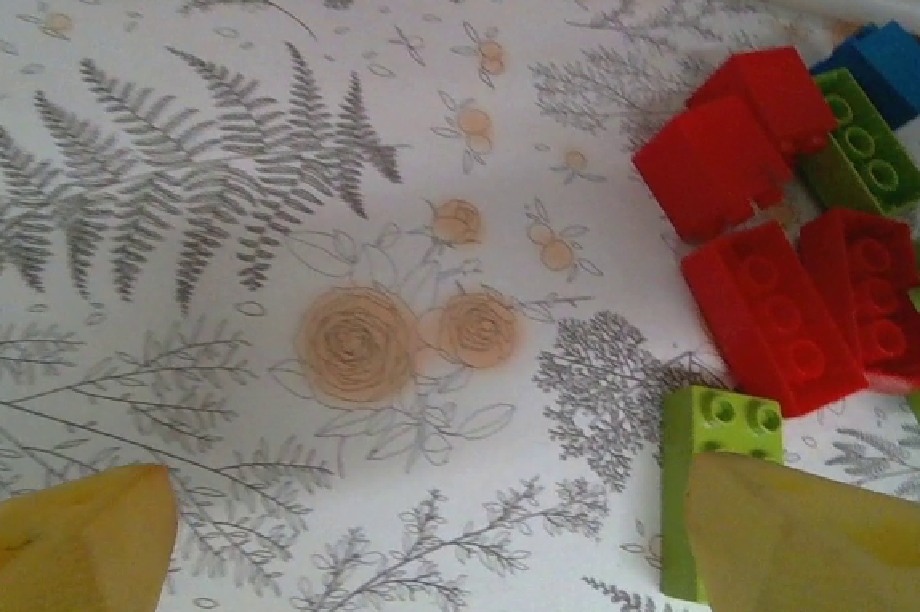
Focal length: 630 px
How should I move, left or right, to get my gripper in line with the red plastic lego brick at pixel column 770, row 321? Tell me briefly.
right
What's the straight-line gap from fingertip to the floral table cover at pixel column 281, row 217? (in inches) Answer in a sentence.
The floral table cover is 5.5 in away.
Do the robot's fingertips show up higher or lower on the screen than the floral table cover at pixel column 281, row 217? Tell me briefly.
In the photo, the robot's fingertips appear lower than the floral table cover at pixel column 281, row 217.
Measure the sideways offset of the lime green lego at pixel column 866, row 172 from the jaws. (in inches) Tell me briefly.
Approximately 6.9 in right.
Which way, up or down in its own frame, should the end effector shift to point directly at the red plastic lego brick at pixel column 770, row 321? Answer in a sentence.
In gripper coordinates, pointing straight at the red plastic lego brick at pixel column 770, row 321 requires the gripper to move down.
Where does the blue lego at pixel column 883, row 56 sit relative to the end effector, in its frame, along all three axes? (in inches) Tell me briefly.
Looks like 7.5 in right, 1.4 in up and 7.8 in forward.
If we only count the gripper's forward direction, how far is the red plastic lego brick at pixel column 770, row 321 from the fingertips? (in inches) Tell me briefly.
4.4 in forward.
